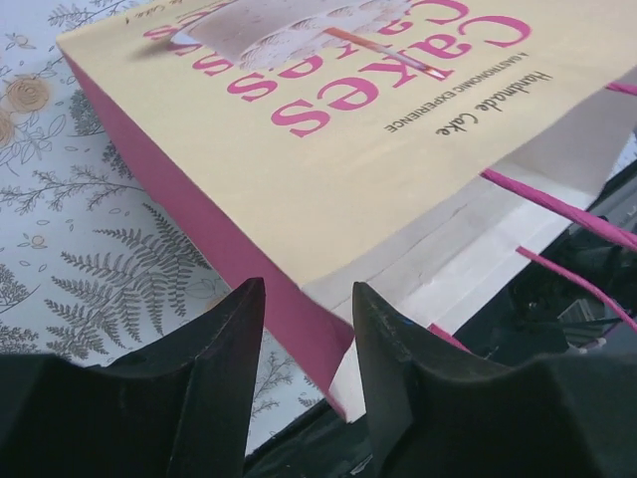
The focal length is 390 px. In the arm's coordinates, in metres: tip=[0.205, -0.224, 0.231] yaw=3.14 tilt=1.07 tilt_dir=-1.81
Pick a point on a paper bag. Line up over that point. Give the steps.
Paper bag: at (315, 138)
Going straight down, the gripper lands at: (217, 294)
Offset right in the image ≈ 0.006 m
Offset up in the image ≈ 0.064 m
Image right, in the arm's axes = (cos(yaw), sin(yaw)) = (cos(3.14), sin(3.14)) = (-1.000, 0.002)
Image up, in the arm's axes = (-sin(yaw), cos(yaw)) = (-0.002, -1.000)
Move = offset right × image right + offset up × image up = 0.006 × (-1.000, 0.002) + 0.064 × (-0.002, -1.000) = (-0.006, -0.064) m
Target = tip + move = (0.205, -0.224) + (-0.006, -0.064) = (0.199, -0.288) m
Distance to move = √((-0.006)² + (-0.064)²) = 0.064 m
Lined up to begin with (within 0.02 m)? 0.064 ≥ 0.02, so no
